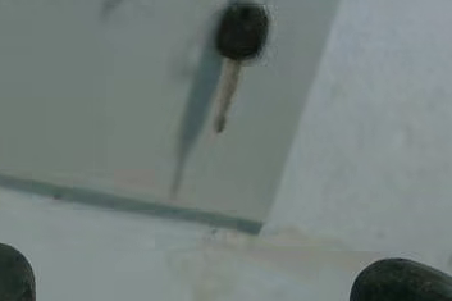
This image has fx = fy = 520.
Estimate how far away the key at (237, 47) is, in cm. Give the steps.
True size ~ 6.6 cm
Edge pixels: (217, 108), (252, 3)
Size in the image = sqrt((252 - 217)**2 + (108 - 3)**2) = 111 px
Depth = focal length * true size / size in the image = 520 * 6.6 / 111 = 30.9 cm
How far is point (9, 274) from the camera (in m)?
0.090
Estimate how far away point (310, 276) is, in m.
0.407
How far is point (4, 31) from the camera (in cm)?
30.1
